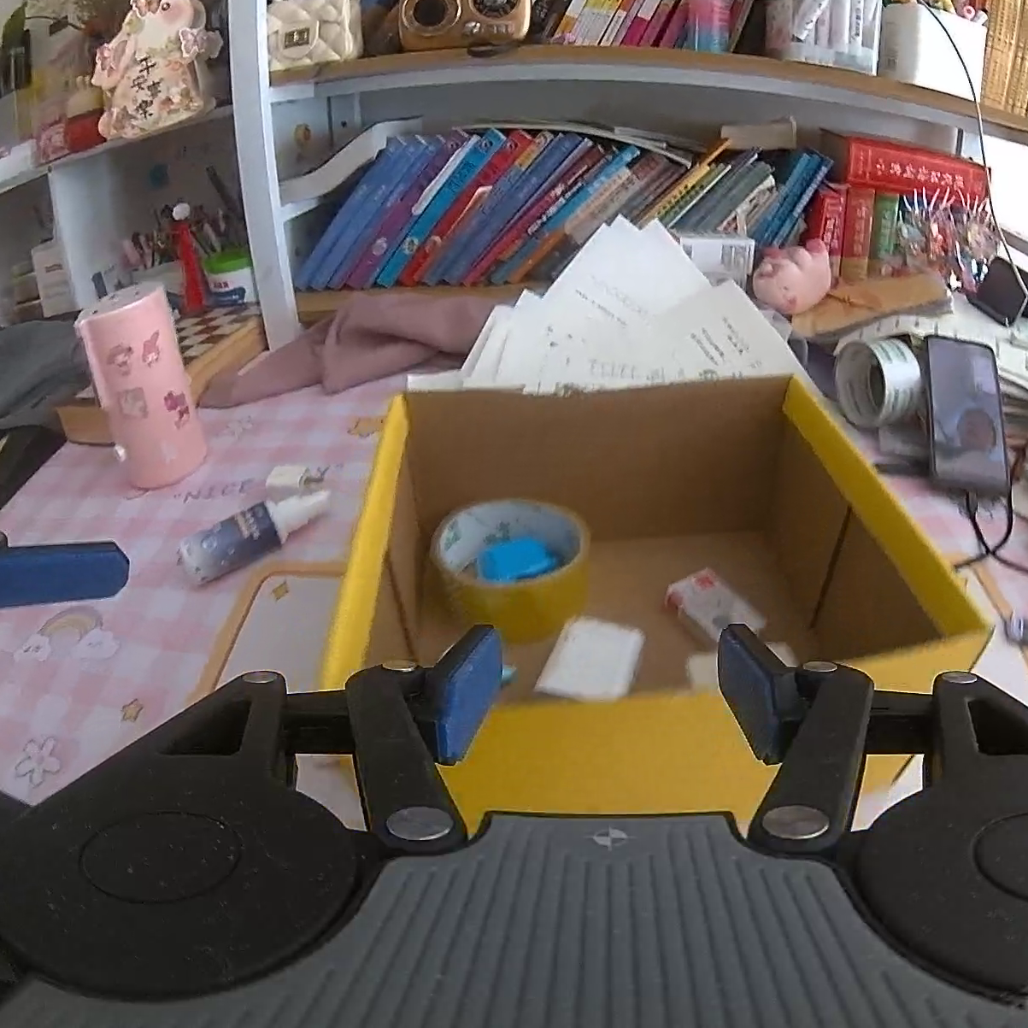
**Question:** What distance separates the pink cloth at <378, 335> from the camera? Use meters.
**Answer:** The depth is 0.622 m.

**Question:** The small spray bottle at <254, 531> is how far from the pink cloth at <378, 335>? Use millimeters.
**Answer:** My estimate is 309 mm.

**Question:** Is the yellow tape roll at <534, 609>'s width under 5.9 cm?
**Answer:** Nope.

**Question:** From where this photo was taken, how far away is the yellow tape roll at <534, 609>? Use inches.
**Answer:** Roughly 13.2 in.

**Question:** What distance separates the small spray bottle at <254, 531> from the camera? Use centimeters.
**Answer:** Looks like 37.7 cm.

